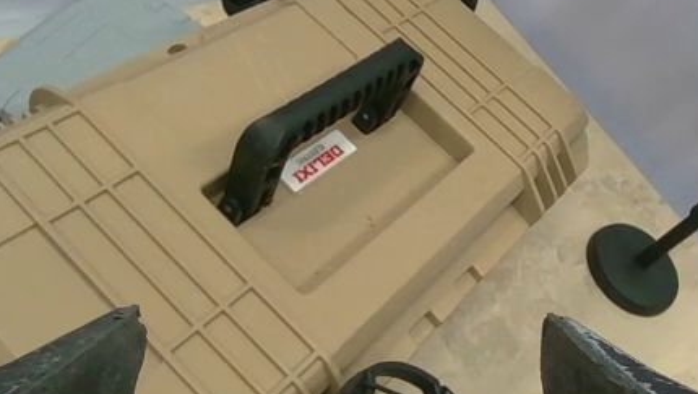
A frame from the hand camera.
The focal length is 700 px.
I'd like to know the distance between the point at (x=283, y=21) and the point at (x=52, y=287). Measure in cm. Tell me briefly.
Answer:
Around 23.5 cm, point to point.
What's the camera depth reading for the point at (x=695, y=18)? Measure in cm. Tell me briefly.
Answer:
Roughly 78.4 cm.
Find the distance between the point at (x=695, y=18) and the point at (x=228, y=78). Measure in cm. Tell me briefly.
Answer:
approx 60.8 cm
